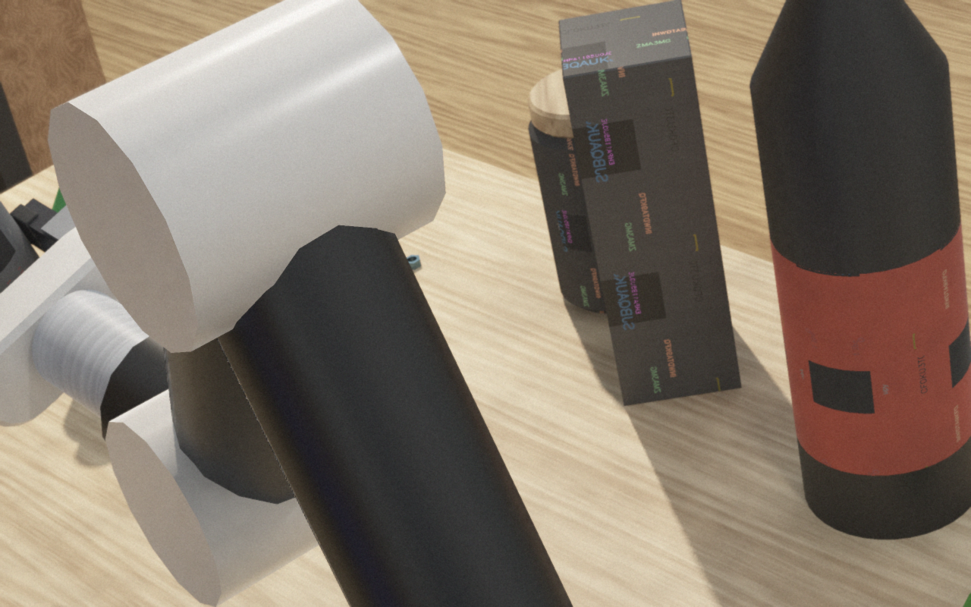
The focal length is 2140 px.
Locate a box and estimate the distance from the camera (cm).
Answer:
(649,200), 110.1 cm

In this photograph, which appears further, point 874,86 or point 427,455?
point 874,86

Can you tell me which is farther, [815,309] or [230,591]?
[815,309]

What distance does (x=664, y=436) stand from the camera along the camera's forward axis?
114.2cm

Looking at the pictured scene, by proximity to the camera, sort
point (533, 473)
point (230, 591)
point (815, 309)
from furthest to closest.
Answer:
point (533, 473) > point (815, 309) > point (230, 591)

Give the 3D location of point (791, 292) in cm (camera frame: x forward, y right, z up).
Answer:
(98.8, 14.1, 0.5)

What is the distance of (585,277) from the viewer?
123.5cm

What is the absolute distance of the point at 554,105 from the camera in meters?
1.193

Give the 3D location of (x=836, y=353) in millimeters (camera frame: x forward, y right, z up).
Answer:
(987, 162, -23)

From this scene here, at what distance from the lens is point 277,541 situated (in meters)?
0.895

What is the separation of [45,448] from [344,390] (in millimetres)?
594

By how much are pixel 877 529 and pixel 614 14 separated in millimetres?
297

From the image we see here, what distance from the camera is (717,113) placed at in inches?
114.77

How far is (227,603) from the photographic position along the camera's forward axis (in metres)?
1.094

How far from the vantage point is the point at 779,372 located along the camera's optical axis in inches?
46.11

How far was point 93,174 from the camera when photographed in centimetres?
68.9

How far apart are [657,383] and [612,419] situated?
0.103 ft

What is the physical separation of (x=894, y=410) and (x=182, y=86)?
447 millimetres
